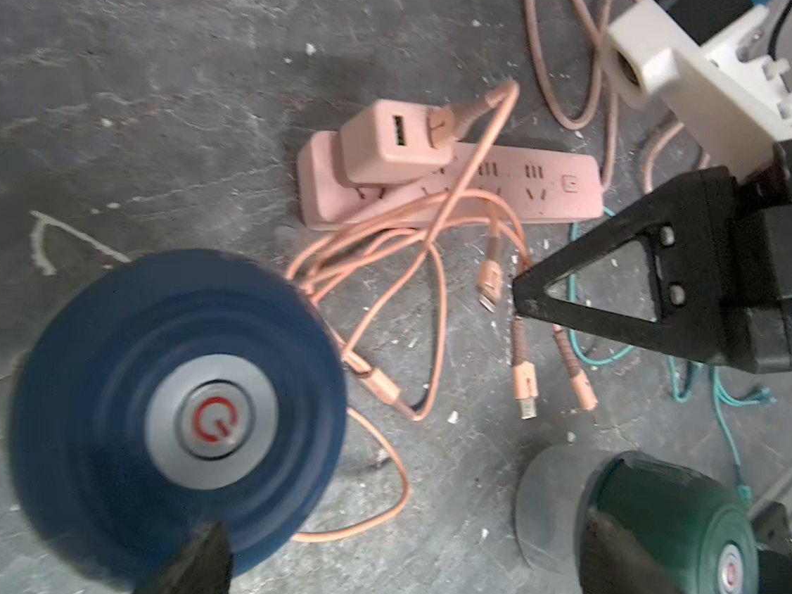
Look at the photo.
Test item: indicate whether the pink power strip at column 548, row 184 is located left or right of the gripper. Aligning the TCP with the pink power strip at column 548, row 184 requires a shift to the right.
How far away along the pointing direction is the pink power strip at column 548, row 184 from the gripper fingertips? Ignoring sideways offset, the pink power strip at column 548, row 184 is ahead of the fingertips along the gripper's axis by 251 millimeters.
